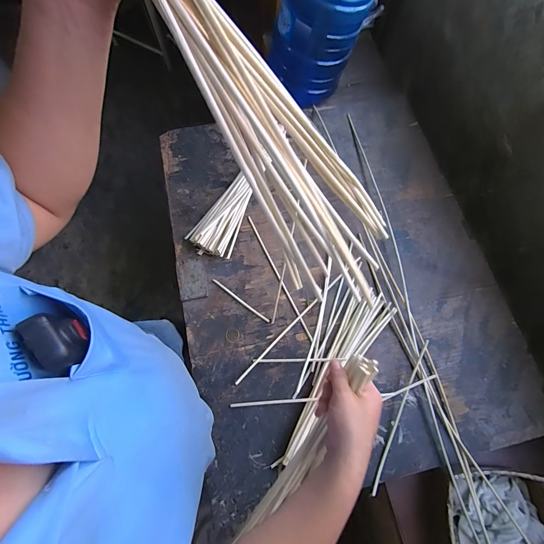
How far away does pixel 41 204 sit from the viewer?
326 mm

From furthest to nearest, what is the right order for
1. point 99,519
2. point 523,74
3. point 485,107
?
1. point 485,107
2. point 523,74
3. point 99,519

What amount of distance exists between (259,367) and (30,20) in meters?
0.72

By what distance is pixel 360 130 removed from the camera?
104.7 centimetres

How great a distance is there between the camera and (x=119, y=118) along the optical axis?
1758mm

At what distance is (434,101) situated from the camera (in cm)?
105.7

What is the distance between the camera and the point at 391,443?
28.84 inches

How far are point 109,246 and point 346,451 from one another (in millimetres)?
1545

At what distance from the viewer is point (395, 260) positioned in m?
0.88

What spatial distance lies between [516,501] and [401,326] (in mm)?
460

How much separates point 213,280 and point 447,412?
0.70 m

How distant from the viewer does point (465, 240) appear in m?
0.91

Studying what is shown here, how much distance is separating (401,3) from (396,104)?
0.37 metres

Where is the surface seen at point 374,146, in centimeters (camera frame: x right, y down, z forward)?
(35.5, -43.3, 103.0)

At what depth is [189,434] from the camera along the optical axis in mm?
422

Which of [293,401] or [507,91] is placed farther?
[507,91]

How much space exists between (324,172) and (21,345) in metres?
0.34

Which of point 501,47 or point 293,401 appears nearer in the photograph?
point 293,401

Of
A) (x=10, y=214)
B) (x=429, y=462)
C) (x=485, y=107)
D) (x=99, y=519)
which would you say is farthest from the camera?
(x=485, y=107)

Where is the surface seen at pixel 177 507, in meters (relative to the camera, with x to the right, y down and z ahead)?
(-0.103, 0.259, 0.326)

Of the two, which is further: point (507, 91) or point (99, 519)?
point (507, 91)

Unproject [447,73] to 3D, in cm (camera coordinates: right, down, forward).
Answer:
(59.5, -67.1, 100.7)

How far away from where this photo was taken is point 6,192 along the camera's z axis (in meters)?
0.27
